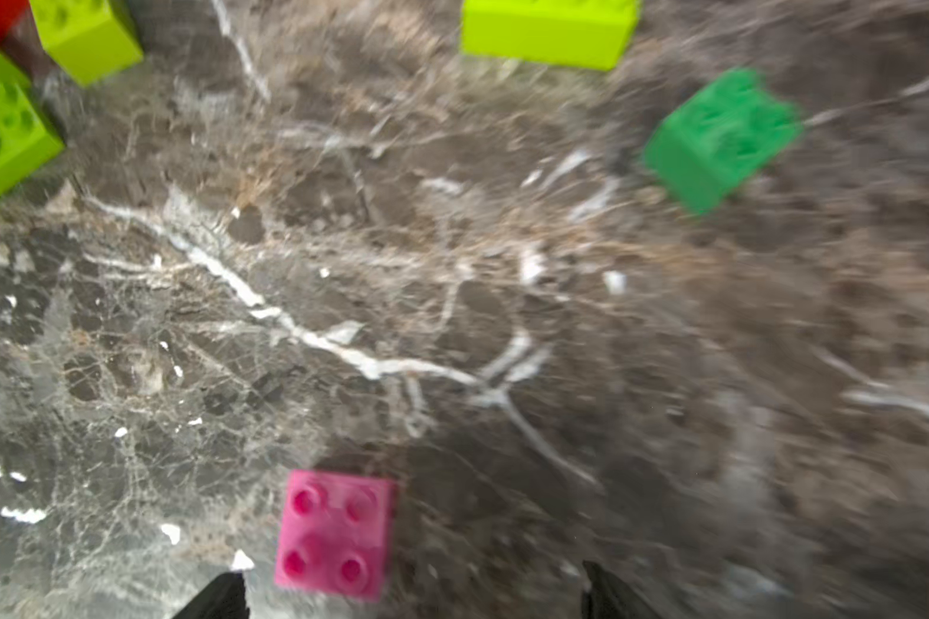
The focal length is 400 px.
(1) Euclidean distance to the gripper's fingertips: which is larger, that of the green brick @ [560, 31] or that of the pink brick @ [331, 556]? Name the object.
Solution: the green brick
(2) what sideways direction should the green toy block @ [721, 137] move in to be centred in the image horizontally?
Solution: left
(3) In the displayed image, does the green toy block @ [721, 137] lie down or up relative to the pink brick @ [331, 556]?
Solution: up
